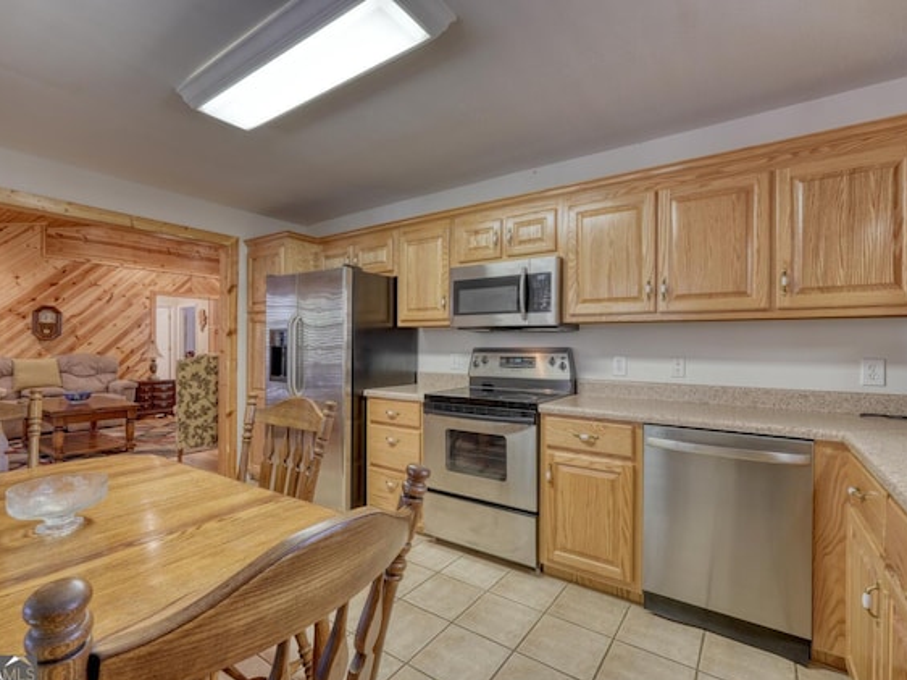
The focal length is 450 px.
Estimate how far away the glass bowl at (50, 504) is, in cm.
107.7
